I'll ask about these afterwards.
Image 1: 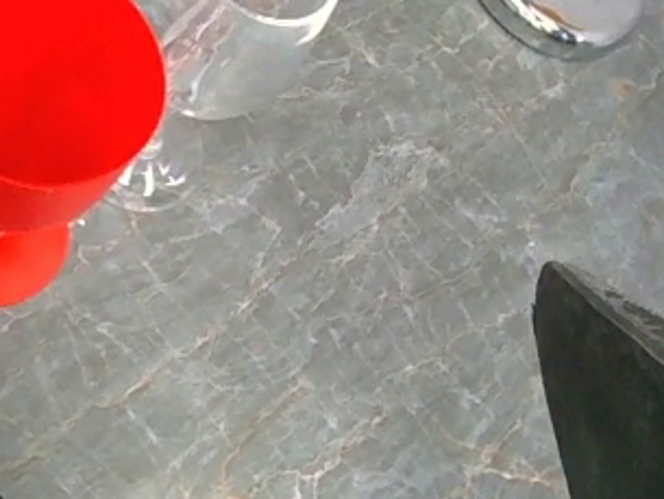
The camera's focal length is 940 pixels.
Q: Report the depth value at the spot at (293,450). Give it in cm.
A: 46
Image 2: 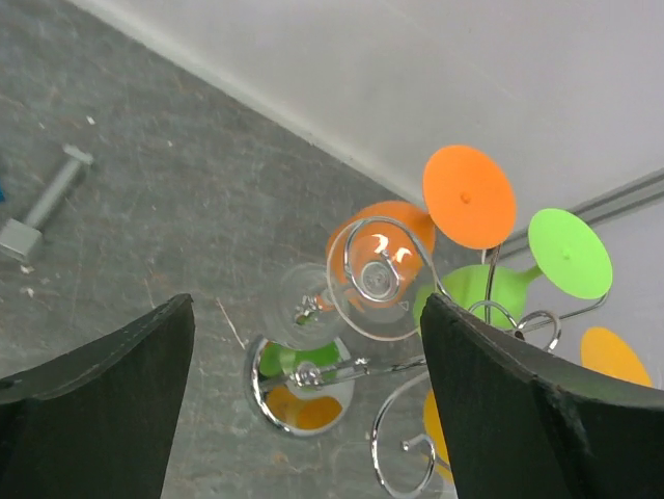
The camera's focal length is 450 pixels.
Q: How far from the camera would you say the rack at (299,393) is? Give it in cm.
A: 54
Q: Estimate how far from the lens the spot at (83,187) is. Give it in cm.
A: 52
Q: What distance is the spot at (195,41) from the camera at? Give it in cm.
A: 63
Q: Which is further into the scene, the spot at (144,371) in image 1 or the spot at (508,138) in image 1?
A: spot at (508,138) in image 1
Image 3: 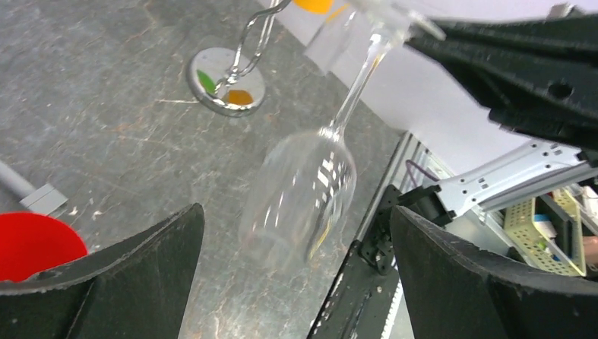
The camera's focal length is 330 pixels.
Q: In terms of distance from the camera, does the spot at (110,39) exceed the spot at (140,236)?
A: yes
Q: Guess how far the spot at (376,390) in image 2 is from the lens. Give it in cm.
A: 61
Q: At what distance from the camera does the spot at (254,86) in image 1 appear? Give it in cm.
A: 37
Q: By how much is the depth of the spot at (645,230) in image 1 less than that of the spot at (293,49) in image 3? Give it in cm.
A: 15
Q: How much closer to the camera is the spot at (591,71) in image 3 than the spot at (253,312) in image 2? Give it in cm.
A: 42
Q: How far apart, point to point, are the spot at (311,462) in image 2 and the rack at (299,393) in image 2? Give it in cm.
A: 9
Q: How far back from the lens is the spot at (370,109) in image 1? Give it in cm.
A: 55
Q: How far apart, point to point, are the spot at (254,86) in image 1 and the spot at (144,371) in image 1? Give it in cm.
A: 15
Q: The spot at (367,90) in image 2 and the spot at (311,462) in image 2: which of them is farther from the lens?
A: spot at (367,90) in image 2
